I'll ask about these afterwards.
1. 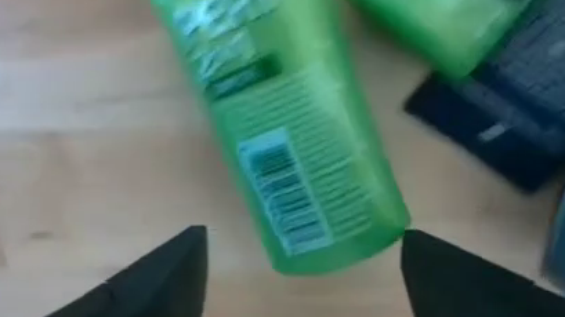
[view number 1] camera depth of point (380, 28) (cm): 12
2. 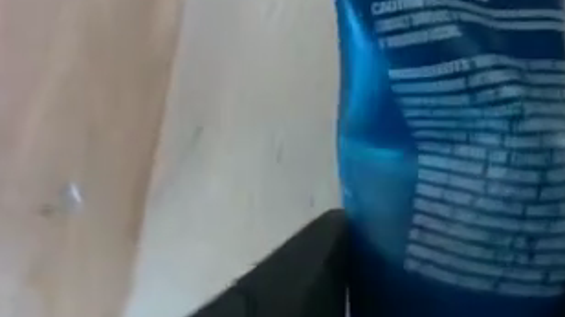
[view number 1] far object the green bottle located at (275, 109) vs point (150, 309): green bottle located at (275, 109)
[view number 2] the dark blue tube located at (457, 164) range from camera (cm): 7
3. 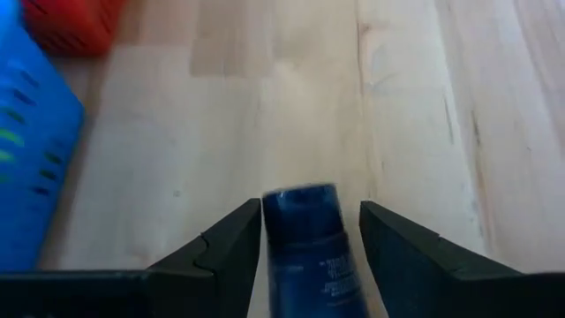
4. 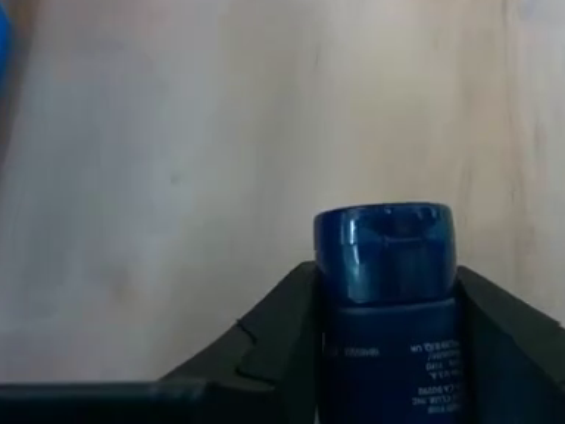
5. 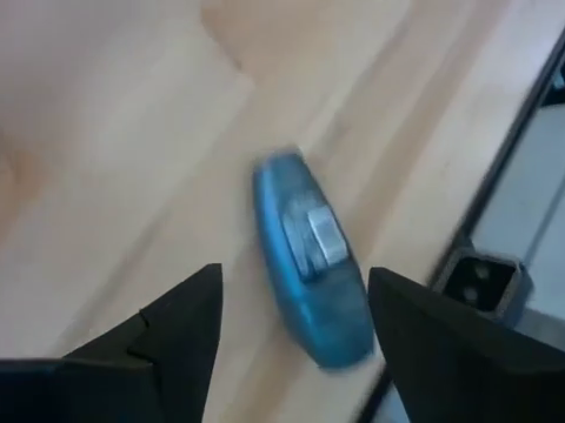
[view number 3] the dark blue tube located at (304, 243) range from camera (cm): 10
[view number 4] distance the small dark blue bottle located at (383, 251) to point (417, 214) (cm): 1
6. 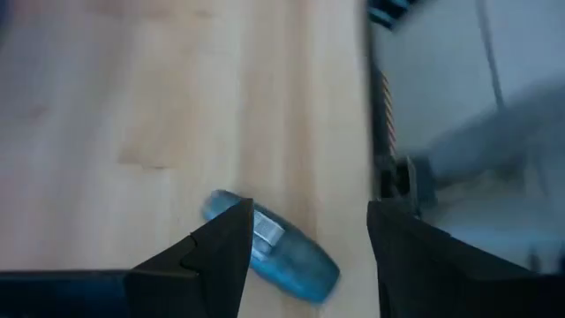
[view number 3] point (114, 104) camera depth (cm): 14
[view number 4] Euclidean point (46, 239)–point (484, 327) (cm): 11
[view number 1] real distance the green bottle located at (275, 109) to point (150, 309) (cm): 5
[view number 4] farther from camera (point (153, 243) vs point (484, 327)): point (153, 243)
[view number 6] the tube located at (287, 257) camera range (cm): 20
